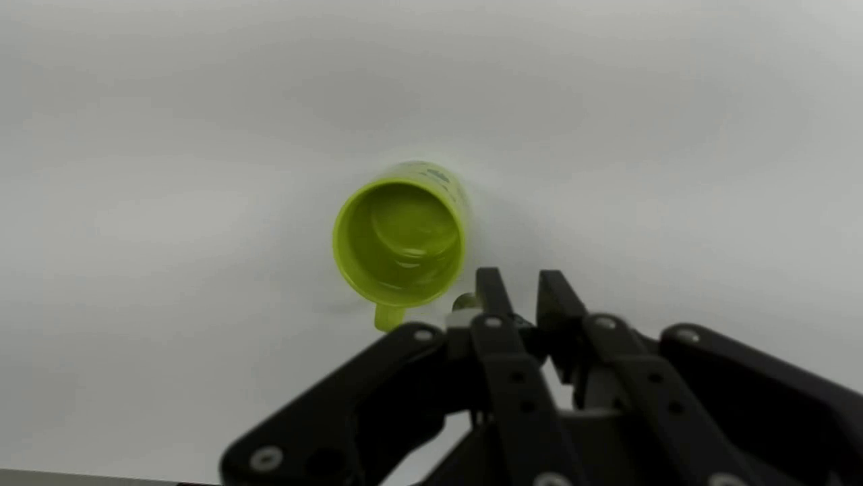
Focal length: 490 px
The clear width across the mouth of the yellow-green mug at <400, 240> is 7.8 cm.
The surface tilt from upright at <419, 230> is 88°.
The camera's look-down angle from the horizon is 71°.
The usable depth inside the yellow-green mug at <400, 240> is 9.1 cm.
